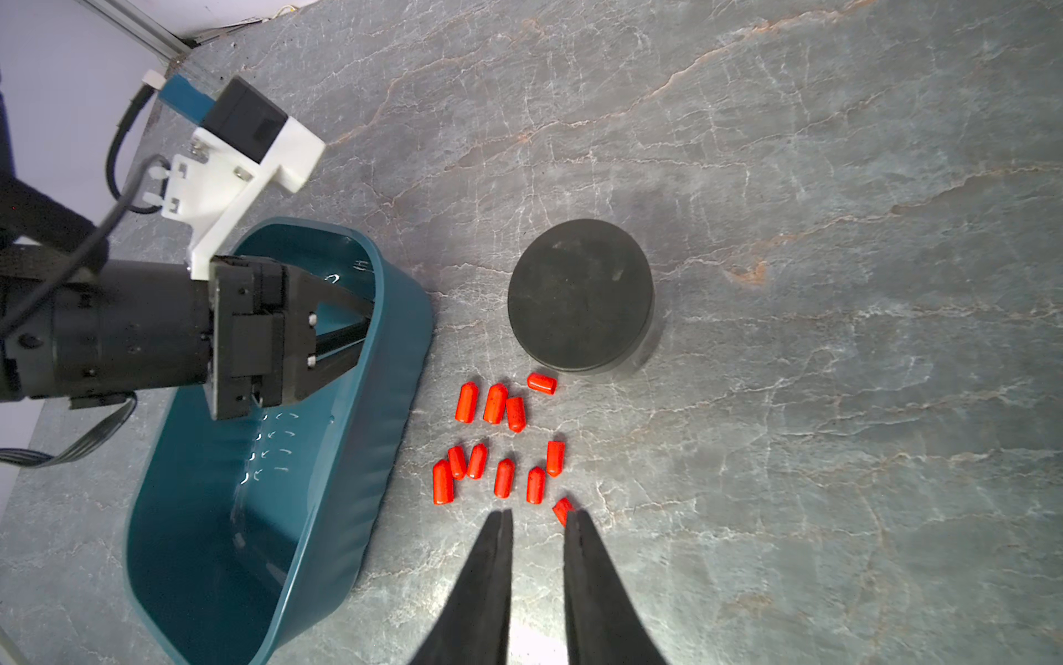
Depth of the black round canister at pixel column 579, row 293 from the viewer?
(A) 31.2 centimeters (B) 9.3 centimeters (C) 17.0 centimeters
(C)
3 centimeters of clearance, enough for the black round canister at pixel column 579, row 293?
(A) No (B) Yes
(A)
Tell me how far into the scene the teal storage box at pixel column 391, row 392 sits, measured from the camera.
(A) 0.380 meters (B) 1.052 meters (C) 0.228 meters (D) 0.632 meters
(C)
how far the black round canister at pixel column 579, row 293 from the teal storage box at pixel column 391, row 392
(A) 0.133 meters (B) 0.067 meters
(A)
